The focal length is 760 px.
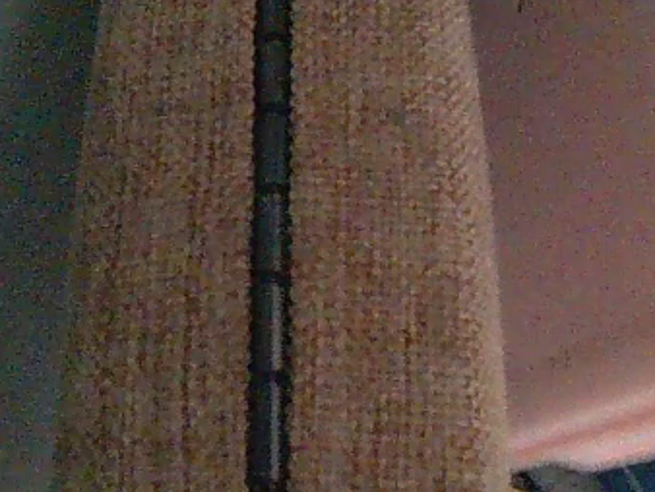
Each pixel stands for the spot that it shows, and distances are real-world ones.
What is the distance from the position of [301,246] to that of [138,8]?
0.090 ft

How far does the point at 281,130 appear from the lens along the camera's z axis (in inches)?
2.56

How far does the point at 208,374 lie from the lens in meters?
0.06

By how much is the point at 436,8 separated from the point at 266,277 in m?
0.03

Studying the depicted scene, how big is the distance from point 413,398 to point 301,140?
0.076ft

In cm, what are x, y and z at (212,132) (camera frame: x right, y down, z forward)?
(-1.0, -1.0, 6.4)

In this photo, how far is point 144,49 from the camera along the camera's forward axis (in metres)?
0.07

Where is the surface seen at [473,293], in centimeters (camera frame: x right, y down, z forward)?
(1.2, 0.4, 6.4)

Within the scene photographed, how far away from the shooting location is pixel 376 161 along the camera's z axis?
65 millimetres

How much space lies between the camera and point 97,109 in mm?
66

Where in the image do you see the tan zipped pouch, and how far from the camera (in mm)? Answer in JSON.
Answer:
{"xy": [357, 252], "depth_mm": 63}

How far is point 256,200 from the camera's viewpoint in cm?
6.3

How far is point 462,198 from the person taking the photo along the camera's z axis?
67 mm

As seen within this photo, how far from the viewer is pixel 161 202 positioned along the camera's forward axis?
2.46 inches
